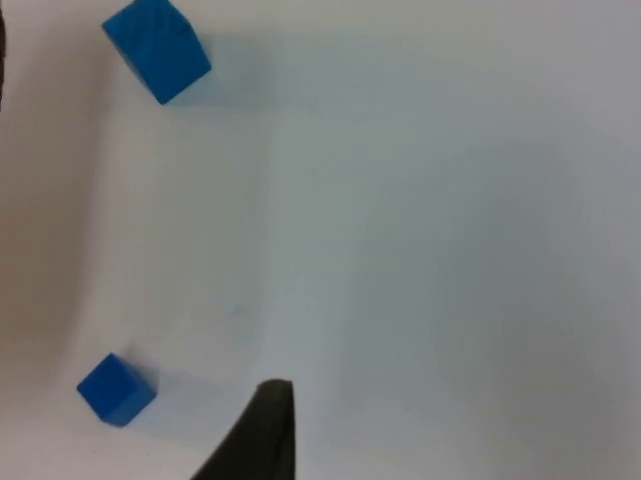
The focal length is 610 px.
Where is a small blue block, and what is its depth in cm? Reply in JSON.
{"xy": [114, 390], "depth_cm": 36.0}
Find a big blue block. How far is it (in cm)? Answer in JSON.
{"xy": [152, 35], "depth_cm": 44.1}
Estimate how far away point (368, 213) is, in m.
0.415
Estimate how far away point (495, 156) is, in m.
0.419
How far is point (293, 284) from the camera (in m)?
0.402
